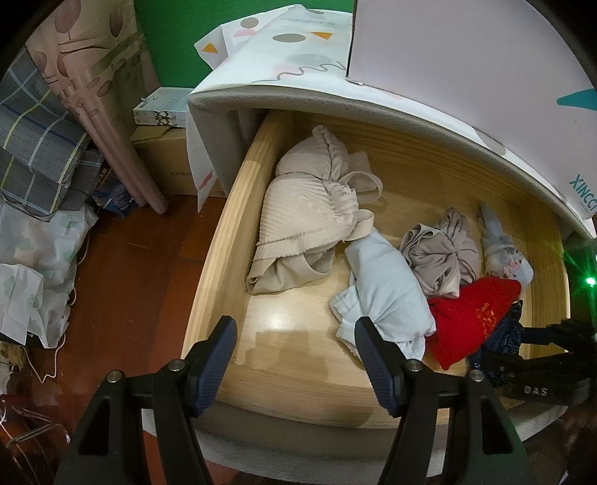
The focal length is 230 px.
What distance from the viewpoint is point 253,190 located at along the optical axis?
17.1 centimetres

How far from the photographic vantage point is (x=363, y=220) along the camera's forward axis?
0.184m

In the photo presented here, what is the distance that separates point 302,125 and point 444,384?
288mm

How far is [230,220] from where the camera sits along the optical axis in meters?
0.153

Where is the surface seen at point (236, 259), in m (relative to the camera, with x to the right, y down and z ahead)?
(-0.042, 0.002, 0.162)

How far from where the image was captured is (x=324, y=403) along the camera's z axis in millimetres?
117

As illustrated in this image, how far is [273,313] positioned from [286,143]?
0.588ft

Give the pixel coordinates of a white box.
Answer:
[448, 56]

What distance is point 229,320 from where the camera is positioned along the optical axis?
105 mm

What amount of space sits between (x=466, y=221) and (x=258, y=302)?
23.6 cm

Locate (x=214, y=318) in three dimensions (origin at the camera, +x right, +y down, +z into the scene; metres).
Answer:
(-0.051, 0.040, 0.137)

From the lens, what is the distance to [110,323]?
0.493 metres

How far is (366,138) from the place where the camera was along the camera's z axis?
0.261 metres

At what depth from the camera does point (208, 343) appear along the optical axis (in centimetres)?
8.7

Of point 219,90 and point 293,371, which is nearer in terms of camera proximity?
point 219,90

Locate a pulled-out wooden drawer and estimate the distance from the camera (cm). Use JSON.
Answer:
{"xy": [209, 284], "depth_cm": 13.7}

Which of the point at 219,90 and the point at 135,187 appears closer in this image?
the point at 219,90

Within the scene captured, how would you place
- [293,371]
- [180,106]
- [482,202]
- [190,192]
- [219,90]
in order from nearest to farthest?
[219,90] → [293,371] → [482,202] → [180,106] → [190,192]

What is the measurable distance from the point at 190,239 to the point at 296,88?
55.5cm

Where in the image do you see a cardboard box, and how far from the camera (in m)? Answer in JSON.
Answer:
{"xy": [164, 157], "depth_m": 0.461}
